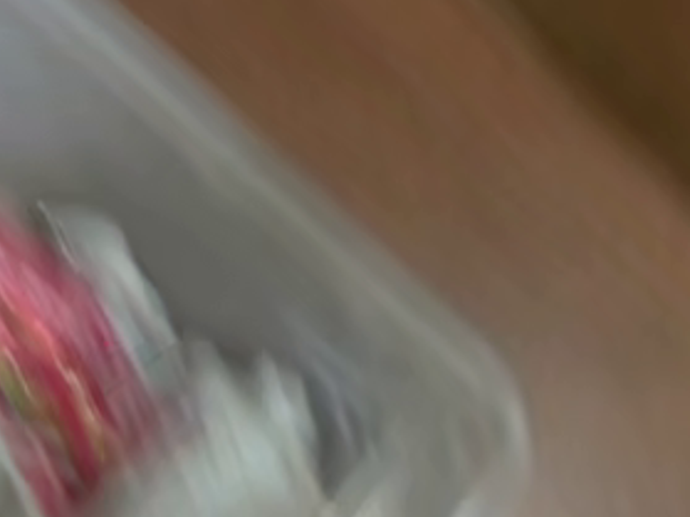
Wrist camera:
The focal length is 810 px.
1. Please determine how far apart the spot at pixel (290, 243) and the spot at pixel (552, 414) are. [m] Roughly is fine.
0.12 m
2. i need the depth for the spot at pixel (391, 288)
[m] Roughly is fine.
0.31 m
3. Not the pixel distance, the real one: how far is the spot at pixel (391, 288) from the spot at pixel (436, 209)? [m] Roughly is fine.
0.04 m
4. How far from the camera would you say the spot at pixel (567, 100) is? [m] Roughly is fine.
0.34 m
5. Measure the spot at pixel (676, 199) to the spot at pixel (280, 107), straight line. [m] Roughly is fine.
0.17 m
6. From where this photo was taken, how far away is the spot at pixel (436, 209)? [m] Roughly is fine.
0.32 m
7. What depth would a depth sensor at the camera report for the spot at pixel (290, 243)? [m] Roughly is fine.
0.31 m
